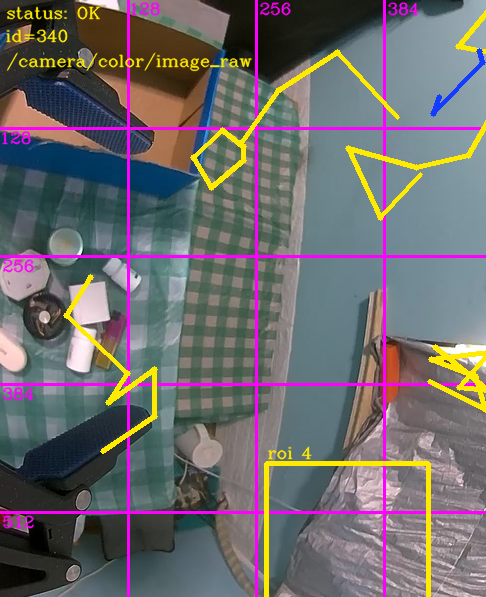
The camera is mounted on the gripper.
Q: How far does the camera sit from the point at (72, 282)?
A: approximately 14 inches
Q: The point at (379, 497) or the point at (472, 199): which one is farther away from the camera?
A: the point at (379, 497)
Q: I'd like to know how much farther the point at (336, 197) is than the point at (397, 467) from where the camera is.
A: approximately 10 inches
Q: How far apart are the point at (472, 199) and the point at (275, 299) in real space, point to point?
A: approximately 26 inches
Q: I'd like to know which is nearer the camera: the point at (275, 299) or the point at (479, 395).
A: the point at (479, 395)
